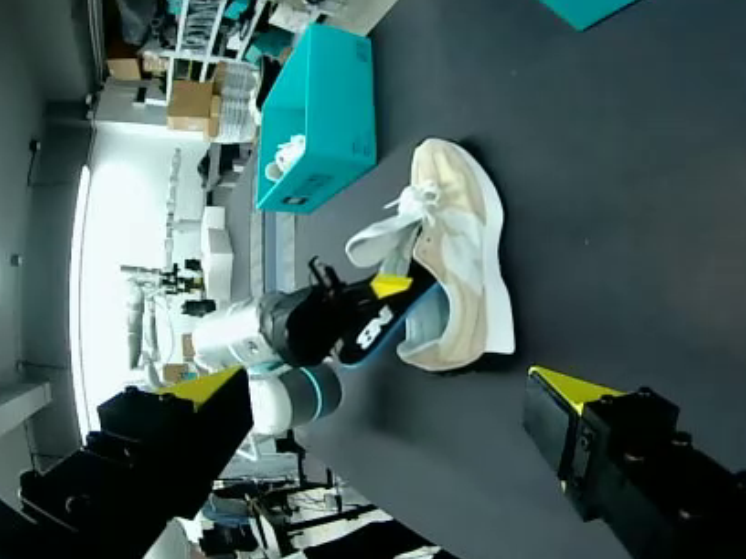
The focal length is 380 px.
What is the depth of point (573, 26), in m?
0.328
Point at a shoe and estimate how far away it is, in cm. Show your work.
Location: (447, 223)
Opposite edges: (354, 263), (498, 249)
Size in pixels = √((498 − 354)² + (263 − 249)²) = 145 px
Actual size ≈ 16.1 cm
Depth = focal length × actual size ÷ size in pixels = 380 × 16.1 ÷ 145 = 42.2 cm
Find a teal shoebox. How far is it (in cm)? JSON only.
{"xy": [320, 99], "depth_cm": 64.6}
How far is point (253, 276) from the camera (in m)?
1.569
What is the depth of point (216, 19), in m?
3.019
